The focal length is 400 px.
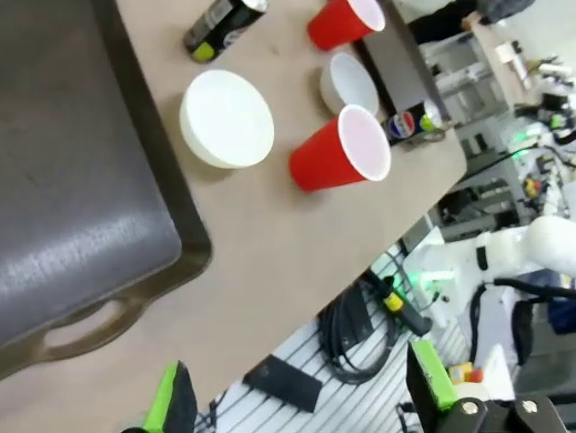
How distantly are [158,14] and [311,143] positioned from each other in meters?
0.254

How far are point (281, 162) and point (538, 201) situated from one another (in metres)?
2.288

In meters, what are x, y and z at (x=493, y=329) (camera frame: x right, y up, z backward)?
(1.094, -0.604, -1.902)

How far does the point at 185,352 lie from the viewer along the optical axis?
37.2 centimetres

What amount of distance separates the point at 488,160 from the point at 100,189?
7.390 ft

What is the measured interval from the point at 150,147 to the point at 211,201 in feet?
0.297

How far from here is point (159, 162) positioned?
387 millimetres

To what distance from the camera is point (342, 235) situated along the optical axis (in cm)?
57.3

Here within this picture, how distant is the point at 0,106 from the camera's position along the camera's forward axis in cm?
29.1

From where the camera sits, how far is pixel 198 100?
1.279ft

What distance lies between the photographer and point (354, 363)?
0.739m

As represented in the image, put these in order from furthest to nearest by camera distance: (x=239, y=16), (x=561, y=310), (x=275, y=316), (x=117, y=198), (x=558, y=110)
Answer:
(x=561, y=310) > (x=558, y=110) > (x=275, y=316) > (x=239, y=16) > (x=117, y=198)

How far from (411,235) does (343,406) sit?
1.482 feet

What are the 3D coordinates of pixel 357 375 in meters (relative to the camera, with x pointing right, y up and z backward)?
(0.135, -0.306, -0.727)

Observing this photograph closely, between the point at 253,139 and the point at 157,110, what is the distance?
10.8 cm

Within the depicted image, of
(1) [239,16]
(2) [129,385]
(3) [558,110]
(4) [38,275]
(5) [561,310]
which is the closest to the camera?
(4) [38,275]

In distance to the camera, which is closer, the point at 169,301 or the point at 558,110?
the point at 169,301

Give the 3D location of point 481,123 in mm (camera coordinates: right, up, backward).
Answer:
(1143, 540, -2151)

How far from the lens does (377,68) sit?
2.391 ft

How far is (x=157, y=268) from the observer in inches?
14.57

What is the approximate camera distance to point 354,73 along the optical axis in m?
0.625

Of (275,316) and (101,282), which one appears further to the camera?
(275,316)

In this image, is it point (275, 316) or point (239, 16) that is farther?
point (275, 316)
